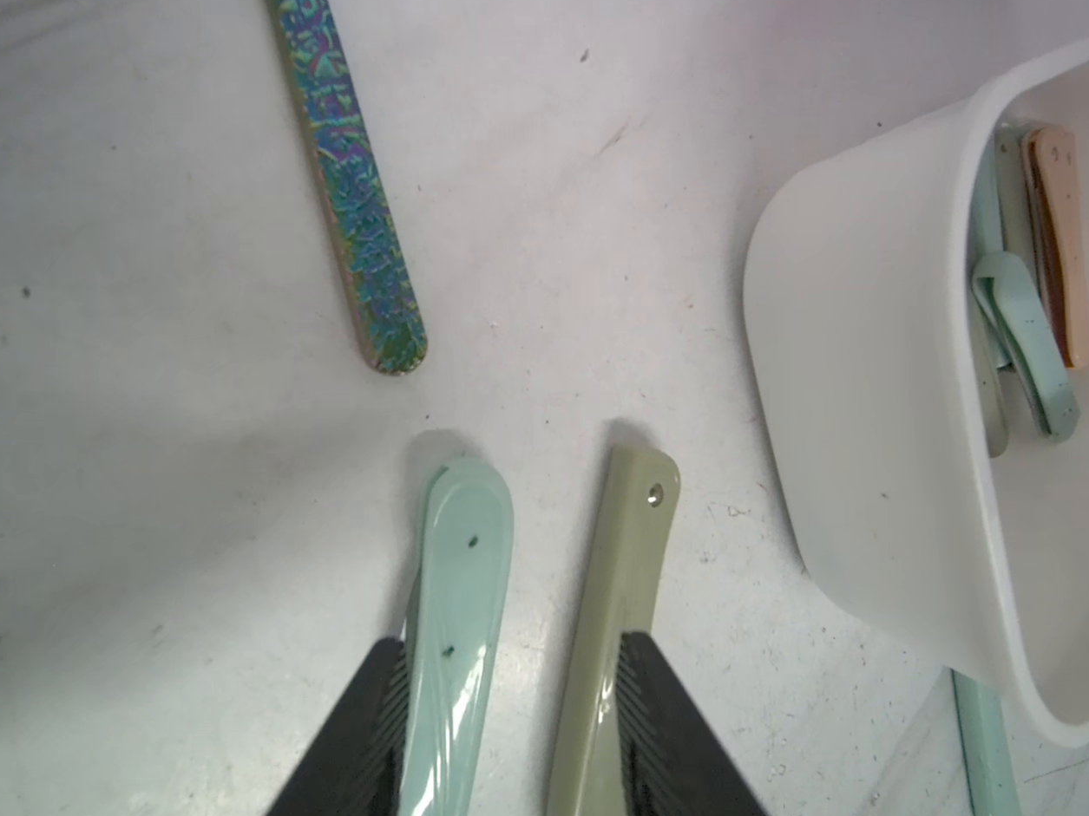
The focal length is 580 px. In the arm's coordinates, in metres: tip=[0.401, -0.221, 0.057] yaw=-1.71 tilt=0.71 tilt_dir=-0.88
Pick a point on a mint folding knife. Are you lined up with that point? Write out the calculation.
Mint folding knife: at (462, 598)
Going straight down, the gripper lands at: (490, 660)
Offset right in the picture ≈ 0.013 m (as if seen from straight overhead; perspective puts the point's pixel left of the landing spot)
Offset up in the picture ≈ -0.006 m (as if seen from straight overhead; perspective puts the point's pixel above the landing spot)
Picture right, in the arm's axes = (cos(yaw), sin(yaw)) = (cos(-1.71), sin(-1.71)) = (-0.139, -0.990)
Picture up, in the arm's axes = (-sin(yaw), cos(yaw)) = (0.990, -0.139)
Move = offset right · picture right + offset up · picture up = 0.013 · (-0.139, -0.990) + (-0.006) · (0.990, -0.139) = (-0.008, -0.012) m
Goal = tip + move = (0.401, -0.221) + (-0.008, -0.012) = (0.393, -0.233) m
Length of the move = √((-0.008)² + (-0.012)²) = 0.014 m
Lined up (within 0.02 m)? 0.014 < 0.02, so yes
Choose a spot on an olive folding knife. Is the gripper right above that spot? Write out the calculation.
Olive folding knife: at (615, 598)
Going straight down, the gripper lands at: (490, 660)
Offset right in the picture ≈ 0.052 m
Offset up in the picture ≈ -0.011 m (as if seen from straight overhead; perspective puts the point's pixel above the landing spot)
Picture right, in the arm's axes = (cos(yaw), sin(yaw)) = (cos(-1.71), sin(-1.71)) = (-0.139, -0.990)
Picture up, in the arm's axes = (-sin(yaw), cos(yaw)) = (0.990, -0.139)
Move = offset right · picture right + offset up · picture up = 0.052 · (-0.139, -0.990) + (-0.011) · (0.990, -0.139) = (-0.018, -0.050) m
Goal = tip + move = (0.401, -0.221) + (-0.018, -0.050) = (0.383, -0.271) m
Length of the move = √((-0.018)² + (-0.050)²) = 0.053 m
Lined up (within 0.02 m)? 0.053 ≥ 0.02, so no
